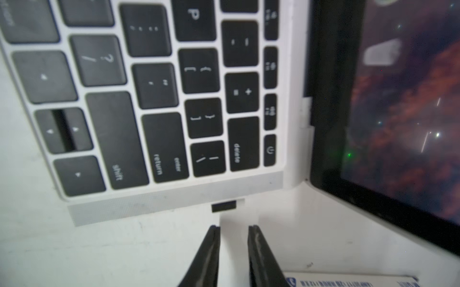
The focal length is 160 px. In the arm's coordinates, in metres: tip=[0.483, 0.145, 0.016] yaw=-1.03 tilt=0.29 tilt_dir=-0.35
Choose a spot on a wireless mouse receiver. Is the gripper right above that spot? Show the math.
Wireless mouse receiver: at (223, 206)
Where the gripper would land: (229, 223)
Error right in the image ≈ -0.005 m
Error up in the image ≈ 0.017 m
Image right, in the arm's axes = (cos(yaw), sin(yaw)) = (cos(-1.03), sin(-1.03)) = (0.515, -0.857)
Image up, in the arm's axes = (-sin(yaw), cos(yaw)) = (0.857, 0.515)
Move = error right * image right + error up * image up = -0.005 * (0.515, -0.857) + 0.017 * (0.857, 0.515) = (0.012, 0.013) m
Goal = tip + move = (0.483, 0.145) + (0.012, 0.013) = (0.495, 0.158) m
Distance to move = sqrt(0.012^2 + 0.013^2) = 0.018 m
Lined up (within 0.02 m)? 0.018 < 0.02, so yes
